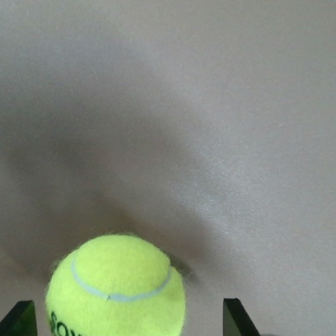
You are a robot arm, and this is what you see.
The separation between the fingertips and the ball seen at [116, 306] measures 4cm.
